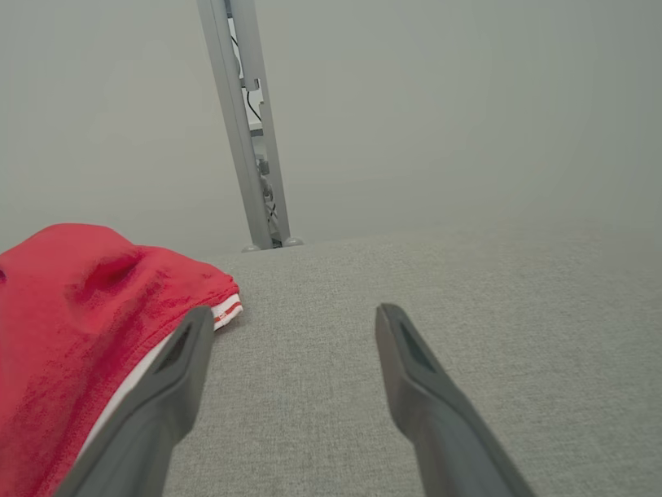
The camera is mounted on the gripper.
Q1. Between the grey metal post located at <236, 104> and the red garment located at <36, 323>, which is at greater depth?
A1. The grey metal post.

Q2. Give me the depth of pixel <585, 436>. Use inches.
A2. 7.5 inches.

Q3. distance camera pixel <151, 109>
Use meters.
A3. 0.594 meters.

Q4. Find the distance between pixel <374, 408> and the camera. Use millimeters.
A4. 208 millimeters.

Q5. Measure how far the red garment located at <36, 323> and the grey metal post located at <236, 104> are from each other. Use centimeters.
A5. 51.0 centimeters.

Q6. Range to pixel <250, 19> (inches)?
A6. 22.5 inches.

